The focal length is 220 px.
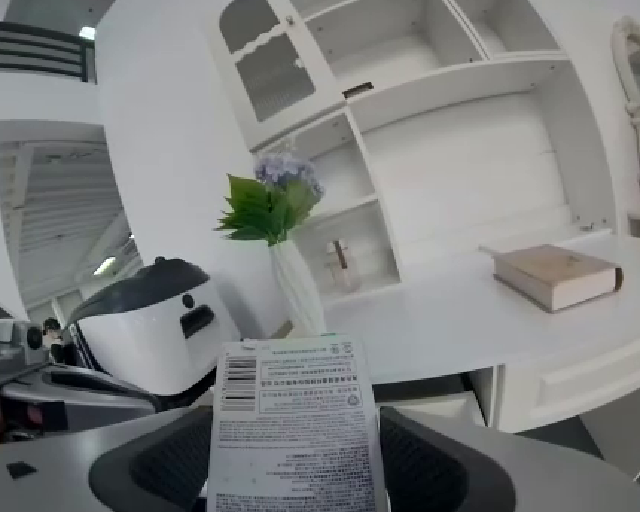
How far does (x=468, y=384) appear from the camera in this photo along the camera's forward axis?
1.199ft

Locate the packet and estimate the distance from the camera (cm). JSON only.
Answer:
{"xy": [298, 457], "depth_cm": 6.2}

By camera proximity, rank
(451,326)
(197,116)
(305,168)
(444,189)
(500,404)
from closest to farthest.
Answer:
(500,404) → (451,326) → (305,168) → (444,189) → (197,116)

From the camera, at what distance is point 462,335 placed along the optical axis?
293 mm

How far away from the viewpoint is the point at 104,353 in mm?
473

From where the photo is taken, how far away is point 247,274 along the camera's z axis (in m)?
1.004

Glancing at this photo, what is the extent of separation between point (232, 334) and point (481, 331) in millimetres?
837

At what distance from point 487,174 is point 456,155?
0.124 m

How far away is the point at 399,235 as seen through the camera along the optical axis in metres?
0.798

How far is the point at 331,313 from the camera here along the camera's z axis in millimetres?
568

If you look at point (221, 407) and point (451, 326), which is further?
point (451, 326)

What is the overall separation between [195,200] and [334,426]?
1.180 metres

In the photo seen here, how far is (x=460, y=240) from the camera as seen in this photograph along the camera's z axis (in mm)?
735

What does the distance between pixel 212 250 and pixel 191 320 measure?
1.520 ft

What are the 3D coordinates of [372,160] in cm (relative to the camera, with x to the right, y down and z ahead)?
(18.7, -34.2, 78.6)

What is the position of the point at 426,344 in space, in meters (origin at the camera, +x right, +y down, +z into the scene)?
(0.162, 0.127, 0.305)

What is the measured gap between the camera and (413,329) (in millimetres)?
358

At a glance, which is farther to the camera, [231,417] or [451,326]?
[451,326]
